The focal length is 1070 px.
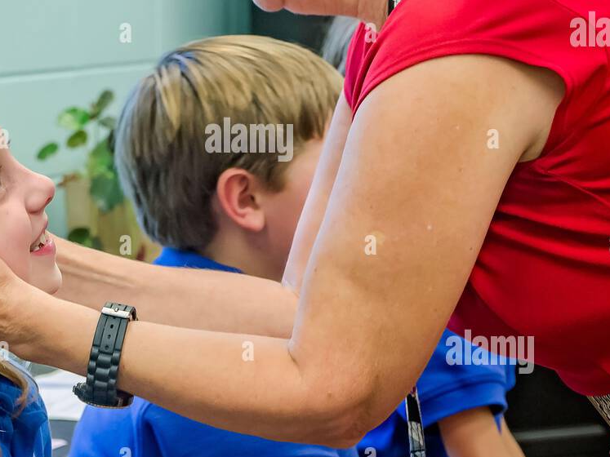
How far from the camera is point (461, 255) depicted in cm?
90

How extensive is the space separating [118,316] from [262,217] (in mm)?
584

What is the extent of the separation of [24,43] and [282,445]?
142 centimetres

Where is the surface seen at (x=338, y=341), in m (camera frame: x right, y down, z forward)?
(0.03, 0.10, 0.92)

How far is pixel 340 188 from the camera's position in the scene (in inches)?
35.9

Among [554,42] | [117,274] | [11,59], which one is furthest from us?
[11,59]

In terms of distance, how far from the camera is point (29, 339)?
0.96 metres

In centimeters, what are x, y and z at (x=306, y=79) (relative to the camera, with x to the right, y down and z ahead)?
(0, -22, 154)

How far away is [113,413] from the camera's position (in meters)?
1.34

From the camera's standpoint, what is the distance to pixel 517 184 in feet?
3.07

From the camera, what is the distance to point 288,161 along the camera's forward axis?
1528 millimetres

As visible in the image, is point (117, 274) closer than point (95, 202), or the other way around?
point (117, 274)

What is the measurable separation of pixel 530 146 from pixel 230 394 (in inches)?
13.2

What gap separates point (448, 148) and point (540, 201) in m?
0.12

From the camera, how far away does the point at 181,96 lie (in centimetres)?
150

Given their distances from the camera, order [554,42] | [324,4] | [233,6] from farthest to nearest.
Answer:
[233,6] → [324,4] → [554,42]

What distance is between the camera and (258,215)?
1528 mm

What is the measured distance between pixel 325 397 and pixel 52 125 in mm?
1667

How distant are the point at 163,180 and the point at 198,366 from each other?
2.04 ft

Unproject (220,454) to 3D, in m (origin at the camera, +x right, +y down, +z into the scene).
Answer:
(-0.10, 0.26, 1.24)

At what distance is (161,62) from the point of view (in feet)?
5.17

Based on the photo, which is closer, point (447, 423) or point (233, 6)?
point (447, 423)

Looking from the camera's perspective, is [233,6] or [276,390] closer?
[276,390]
